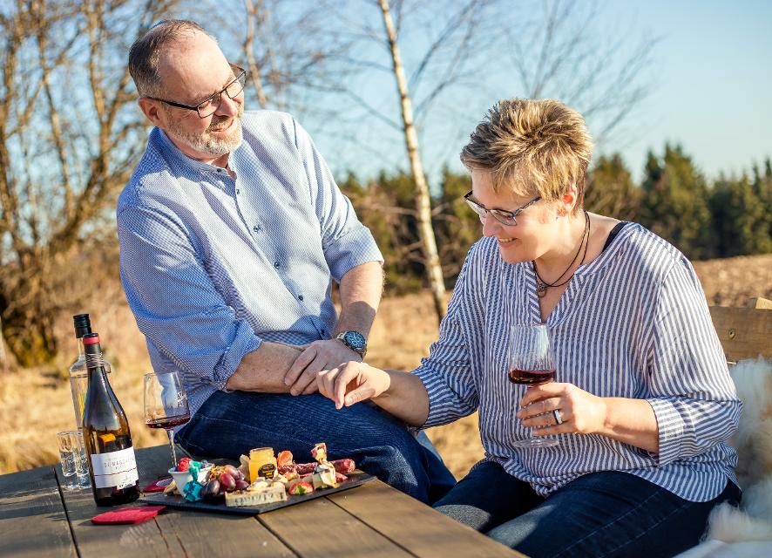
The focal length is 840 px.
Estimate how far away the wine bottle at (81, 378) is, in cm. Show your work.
Edge pixels: (80, 313), (80, 429)
Real size ≈ 32.0 cm
Size in pixels = 429 − 313 = 116 px
Depth = focal length × real size ÷ size in pixels = 840 × 32.0 ÷ 116 = 231.7 cm
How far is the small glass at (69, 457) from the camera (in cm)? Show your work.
Edge pixels: (66, 431), (69, 489)
Real size ≈ 17.8 cm
Size in pixels = √((69 − 66)² + (489 − 431)²) = 58 px
Depth = focal length × real size ÷ size in pixels = 840 × 17.8 ÷ 58 = 257.8 cm
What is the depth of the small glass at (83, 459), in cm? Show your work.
Edge pixels: (80, 429), (85, 489)
Real size ≈ 18.0 cm
Size in pixels = √((85 − 80)² + (489 − 429)²) = 60 px
Depth = focal length × real size ÷ size in pixels = 840 × 18.0 ÷ 60 = 252.0 cm
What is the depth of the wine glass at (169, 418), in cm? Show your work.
Edge pixels: (167, 372), (173, 468)
Real size ≈ 26.0 cm
Size in pixels = √((173 − 167)² + (468 − 372)²) = 96 px
Depth = focal length × real size ÷ size in pixels = 840 × 26.0 ÷ 96 = 227.5 cm
